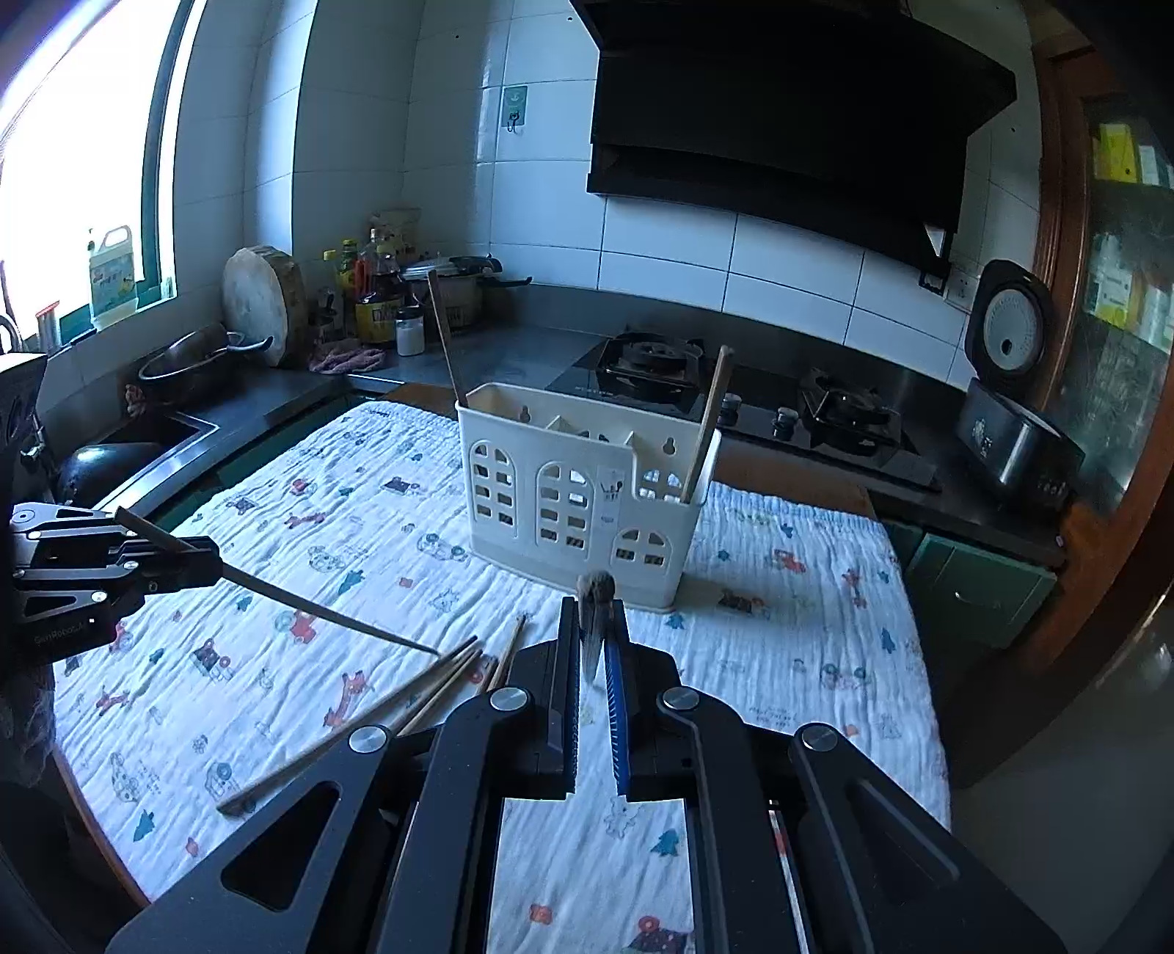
- For my lab report, what is the width of the white utensil caddy at 572,485? (Unit: centimetres) Format: JSON
- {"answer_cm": 18.3}
- closest to cam between the black gas hob at 813,415 and the white utensil caddy at 572,485? Format: JSON
- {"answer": "white utensil caddy"}
